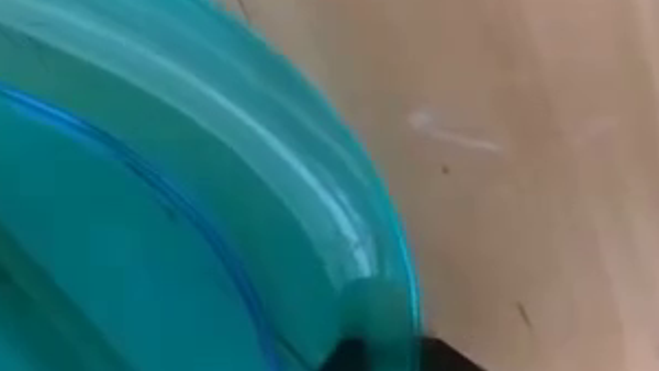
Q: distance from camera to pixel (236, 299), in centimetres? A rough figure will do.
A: 11 centimetres from the camera.
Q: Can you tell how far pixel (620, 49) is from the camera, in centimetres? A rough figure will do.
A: Maybe 9 centimetres.
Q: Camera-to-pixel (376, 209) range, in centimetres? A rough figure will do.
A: 10 centimetres.
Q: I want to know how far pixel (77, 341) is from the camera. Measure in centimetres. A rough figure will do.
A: The depth is 11 centimetres.
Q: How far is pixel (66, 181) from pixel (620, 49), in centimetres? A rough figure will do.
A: I'd say 8 centimetres.
